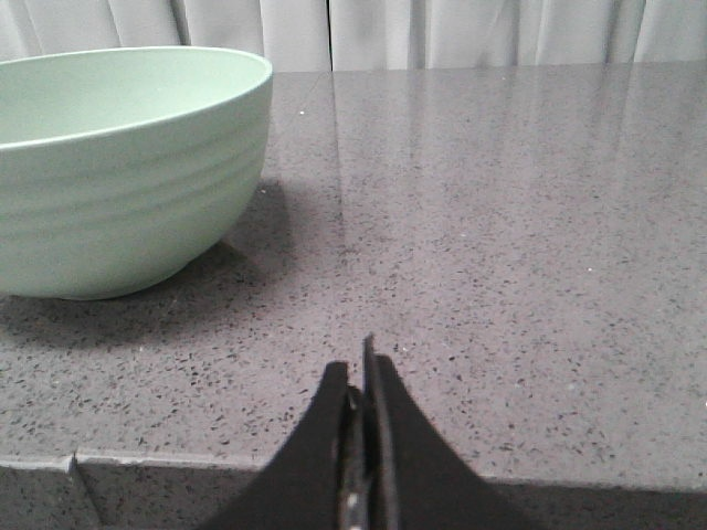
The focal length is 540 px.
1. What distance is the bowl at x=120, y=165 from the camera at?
Roughly 19.9cm
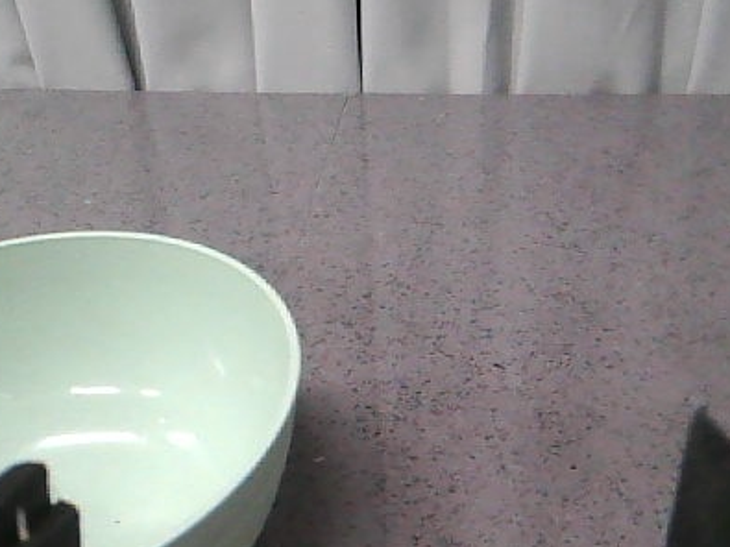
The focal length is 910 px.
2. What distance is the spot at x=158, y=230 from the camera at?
Roughly 59.5cm
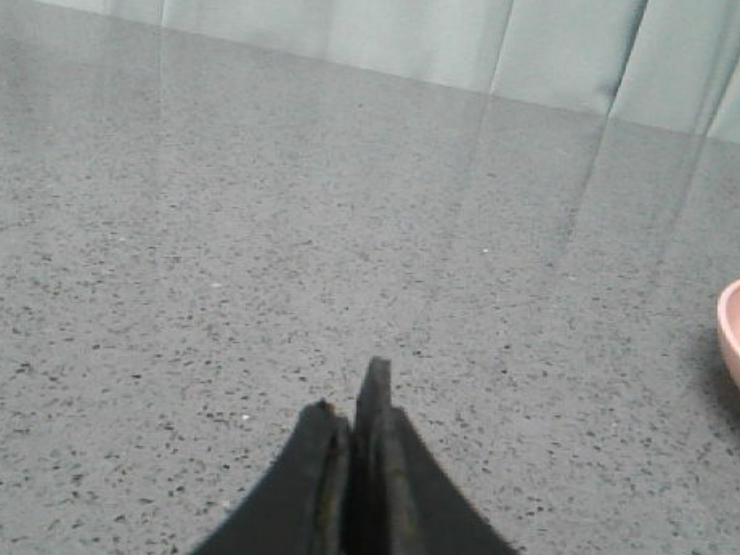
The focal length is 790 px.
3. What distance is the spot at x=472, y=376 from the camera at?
Roughly 29.2cm
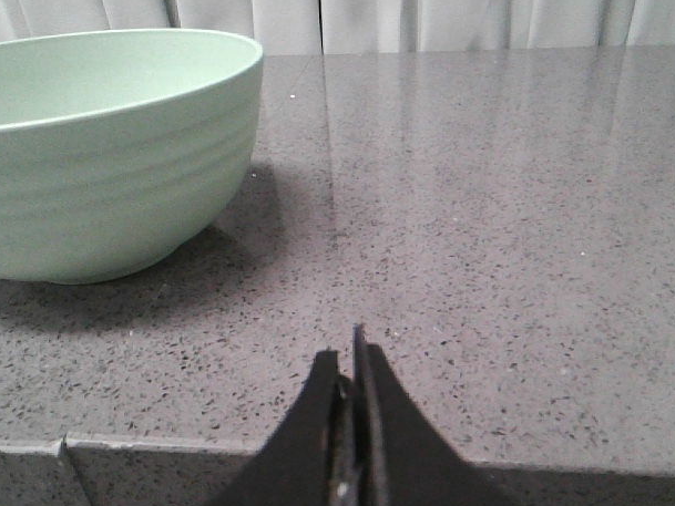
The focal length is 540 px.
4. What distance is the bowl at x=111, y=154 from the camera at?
Roughly 20.0cm
